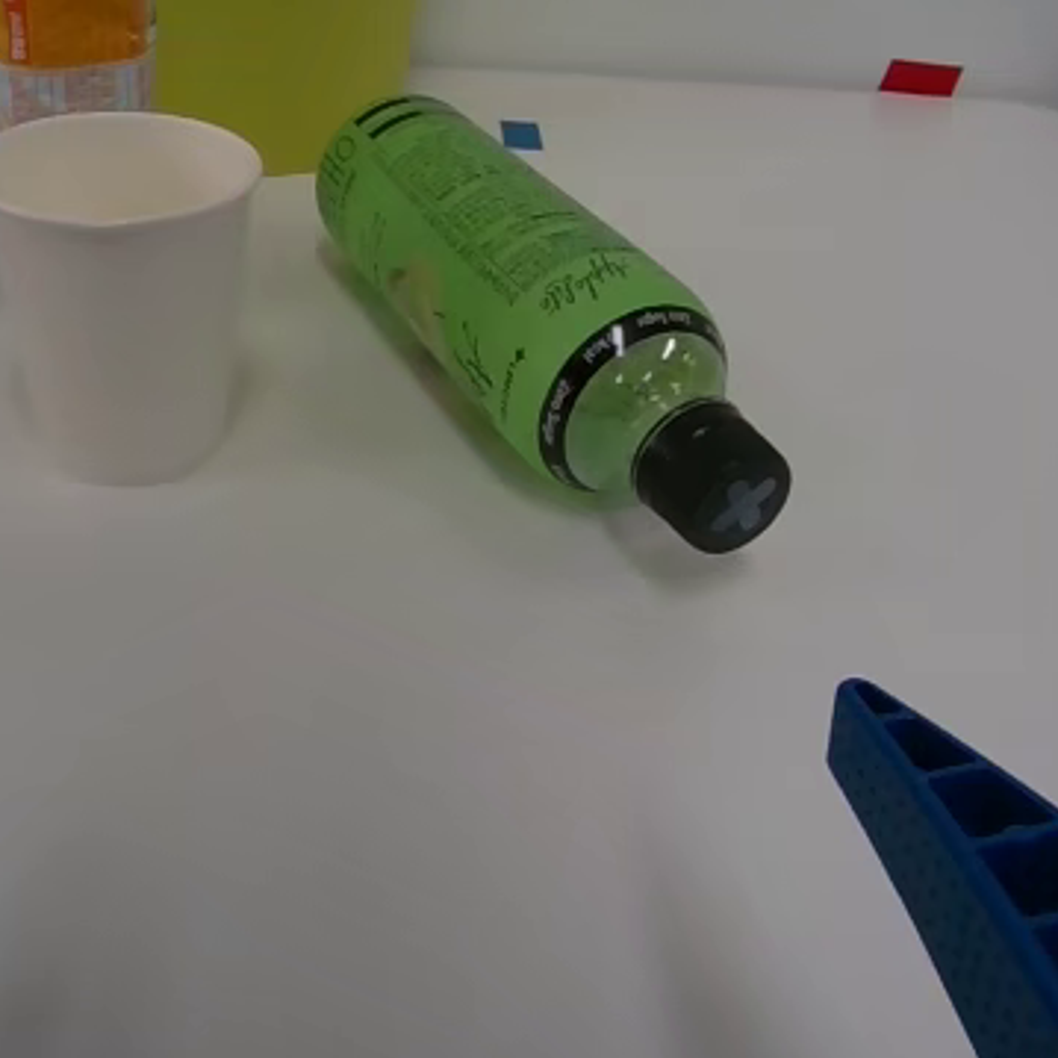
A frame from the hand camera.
Suppose the white paper cup is dragged straight away from the green bottle near (587, 361). Which way does it move in the camera's view, right or left? Answer in JSON. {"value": "left"}
A person facing toward the camera: which side of the white paper cup is the green bottle near (587, 361) on for them, right or left? Answer in JSON. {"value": "left"}
